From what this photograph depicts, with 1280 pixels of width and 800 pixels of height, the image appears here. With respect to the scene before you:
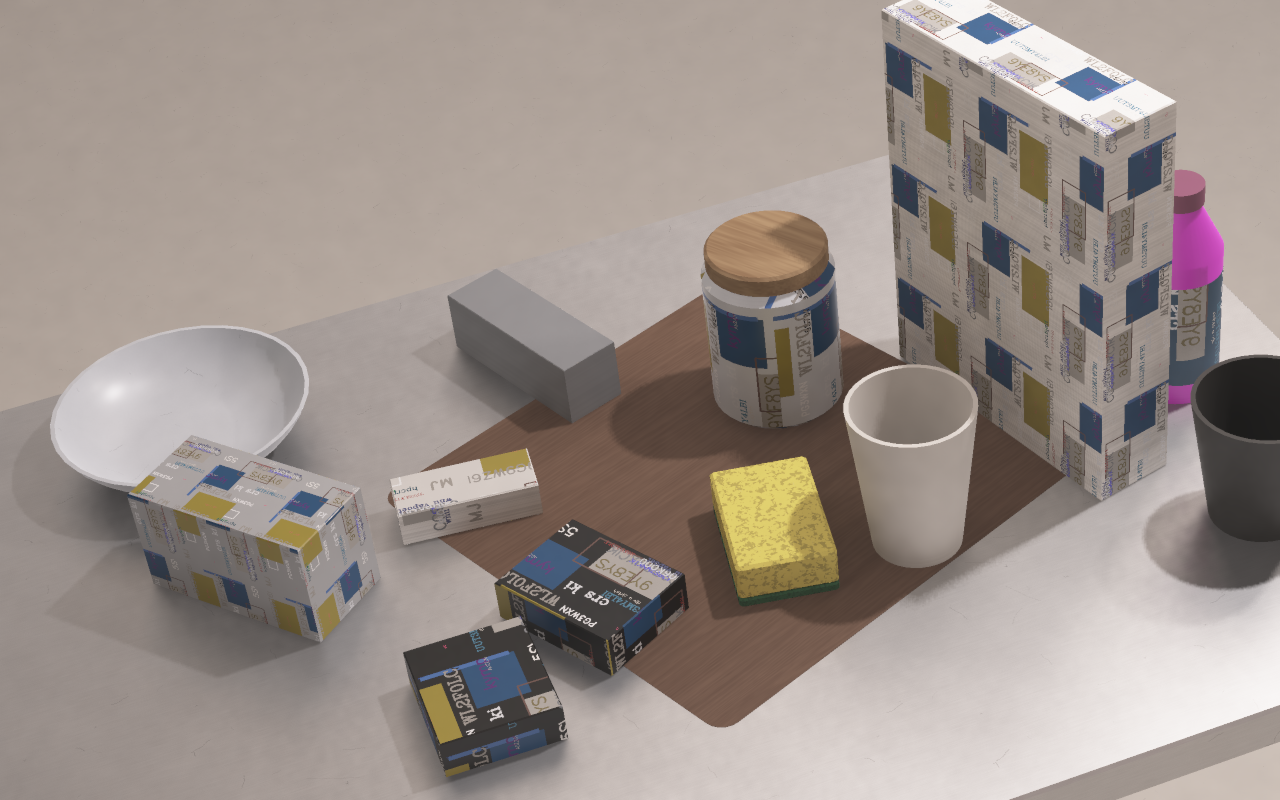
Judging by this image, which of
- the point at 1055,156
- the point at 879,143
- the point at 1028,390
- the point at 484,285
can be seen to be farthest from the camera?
the point at 879,143

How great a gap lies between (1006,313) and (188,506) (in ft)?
1.695

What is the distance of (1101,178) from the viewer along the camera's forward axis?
140.5 centimetres

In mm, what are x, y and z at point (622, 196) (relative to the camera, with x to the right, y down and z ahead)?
(-23, -267, 3283)

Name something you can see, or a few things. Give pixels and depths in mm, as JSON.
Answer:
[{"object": "box", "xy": [466, 496], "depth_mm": 1579}]

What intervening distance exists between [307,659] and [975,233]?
48.4 centimetres

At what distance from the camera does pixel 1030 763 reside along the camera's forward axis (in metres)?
1.382

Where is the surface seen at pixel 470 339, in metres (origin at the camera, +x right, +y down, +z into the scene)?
(-0.117, -0.042, 1.727)

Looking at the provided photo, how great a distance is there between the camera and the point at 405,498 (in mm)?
1584

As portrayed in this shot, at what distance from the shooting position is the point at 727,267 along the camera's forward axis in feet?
5.175

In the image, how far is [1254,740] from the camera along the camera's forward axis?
4.605 ft

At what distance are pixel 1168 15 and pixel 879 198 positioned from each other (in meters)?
1.796

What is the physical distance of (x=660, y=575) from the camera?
1.494 metres

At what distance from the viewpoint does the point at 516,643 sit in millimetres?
1464

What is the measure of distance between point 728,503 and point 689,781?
0.205m

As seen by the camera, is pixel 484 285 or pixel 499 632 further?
pixel 484 285

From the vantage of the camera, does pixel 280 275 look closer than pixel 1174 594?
No

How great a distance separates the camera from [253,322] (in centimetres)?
314.4
